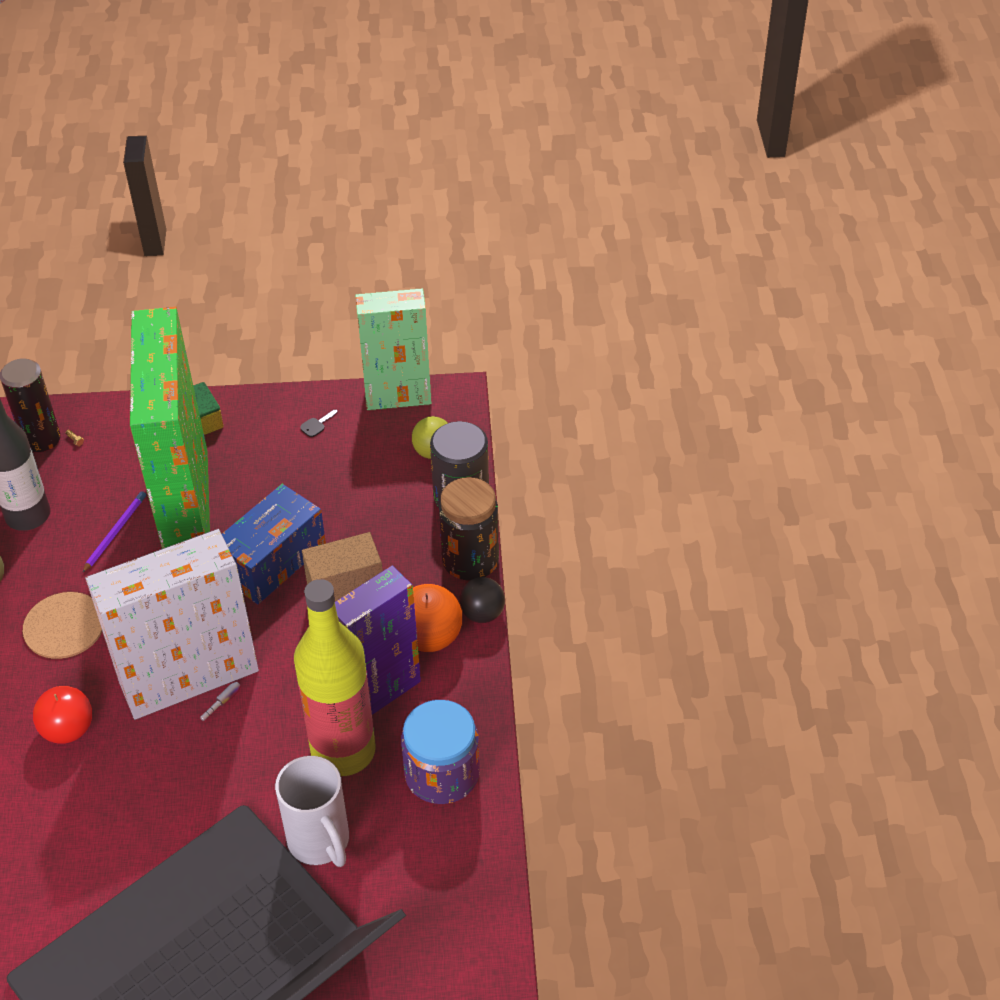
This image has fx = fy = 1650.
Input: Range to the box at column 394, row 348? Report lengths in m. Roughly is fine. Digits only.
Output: 2.2
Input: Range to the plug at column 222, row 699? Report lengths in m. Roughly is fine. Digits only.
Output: 2.0
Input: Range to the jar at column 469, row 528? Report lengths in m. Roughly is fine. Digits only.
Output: 2.0
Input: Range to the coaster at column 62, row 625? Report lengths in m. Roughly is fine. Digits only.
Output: 2.0
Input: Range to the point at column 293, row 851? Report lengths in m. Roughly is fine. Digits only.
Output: 1.8
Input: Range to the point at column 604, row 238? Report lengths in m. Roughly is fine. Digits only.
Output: 3.9
